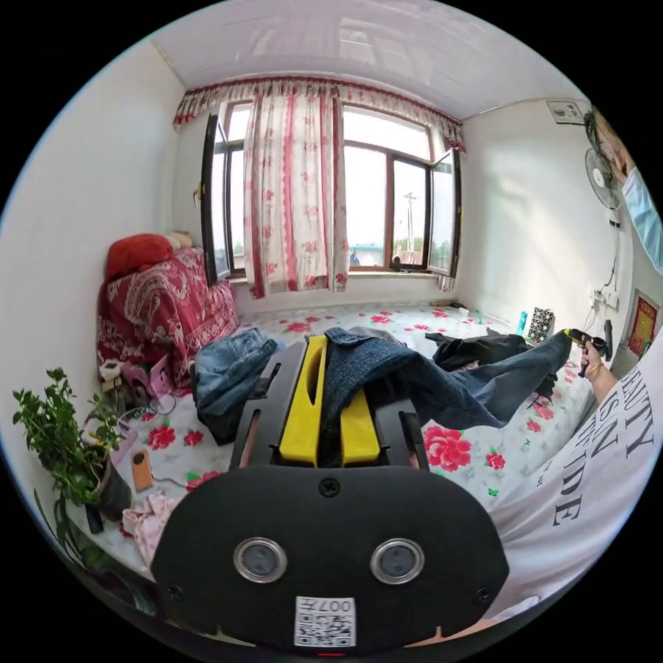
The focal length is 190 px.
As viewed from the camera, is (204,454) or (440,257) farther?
(440,257)

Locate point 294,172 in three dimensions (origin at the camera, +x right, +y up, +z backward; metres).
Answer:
(-0.355, 1.493, -1.369)

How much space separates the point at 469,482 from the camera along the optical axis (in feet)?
1.528

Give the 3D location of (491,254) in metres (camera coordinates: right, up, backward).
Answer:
(1.951, 1.015, -1.794)

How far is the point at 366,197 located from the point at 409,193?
23.40 inches

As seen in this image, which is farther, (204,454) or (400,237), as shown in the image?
(400,237)

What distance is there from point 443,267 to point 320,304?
157.3 cm

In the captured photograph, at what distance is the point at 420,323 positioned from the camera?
5.988ft

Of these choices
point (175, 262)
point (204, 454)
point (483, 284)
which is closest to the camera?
point (204, 454)

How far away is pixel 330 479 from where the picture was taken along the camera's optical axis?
0.049 metres

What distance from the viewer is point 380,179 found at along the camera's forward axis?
5.600 ft

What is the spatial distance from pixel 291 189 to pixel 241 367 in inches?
64.87

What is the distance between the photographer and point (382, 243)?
2.057m

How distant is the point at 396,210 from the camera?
75.10 inches

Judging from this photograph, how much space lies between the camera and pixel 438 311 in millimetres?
2199

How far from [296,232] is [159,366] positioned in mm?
1510

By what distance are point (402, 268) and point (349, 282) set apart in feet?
2.539

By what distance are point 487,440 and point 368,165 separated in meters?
2.536

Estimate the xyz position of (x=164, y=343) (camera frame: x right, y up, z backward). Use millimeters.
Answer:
(-897, -36, -793)

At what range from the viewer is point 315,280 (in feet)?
6.040

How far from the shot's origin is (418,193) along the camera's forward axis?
6.085 feet

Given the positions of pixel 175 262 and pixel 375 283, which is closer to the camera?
pixel 175 262

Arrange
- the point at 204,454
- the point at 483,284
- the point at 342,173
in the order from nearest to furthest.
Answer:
the point at 204,454, the point at 342,173, the point at 483,284
